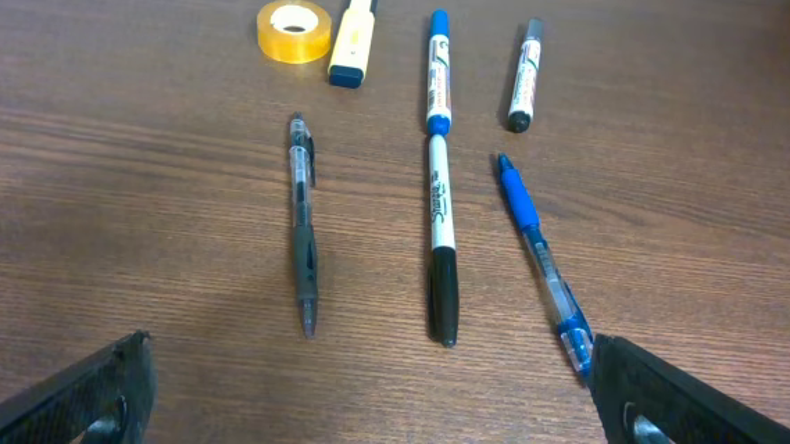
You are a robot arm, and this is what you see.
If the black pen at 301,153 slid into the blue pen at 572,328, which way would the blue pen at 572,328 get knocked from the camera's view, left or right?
Right.
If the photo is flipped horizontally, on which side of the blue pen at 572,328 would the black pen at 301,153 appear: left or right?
Right.
